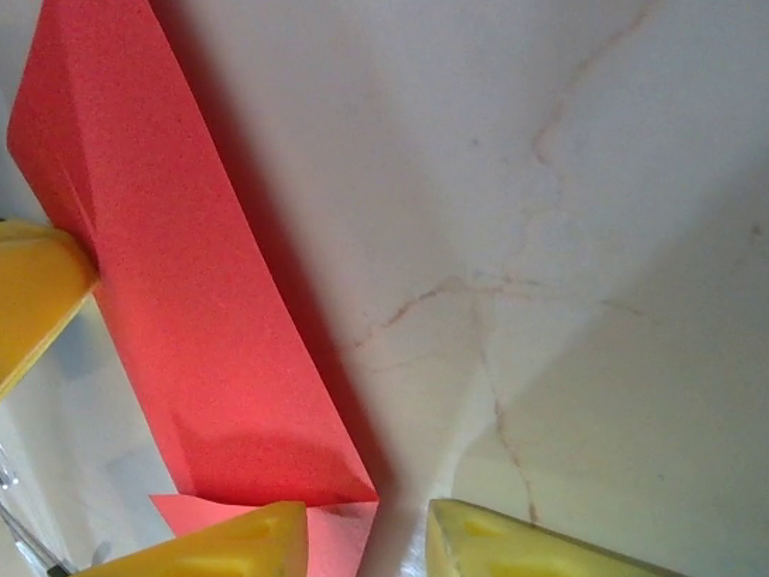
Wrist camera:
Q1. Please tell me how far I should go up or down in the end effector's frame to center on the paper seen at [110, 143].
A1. Target offset 0.056 m up.

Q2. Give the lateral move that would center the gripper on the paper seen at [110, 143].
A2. Maybe 0.053 m left.

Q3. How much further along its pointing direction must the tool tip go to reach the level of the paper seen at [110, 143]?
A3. About 0.050 m along the axis.

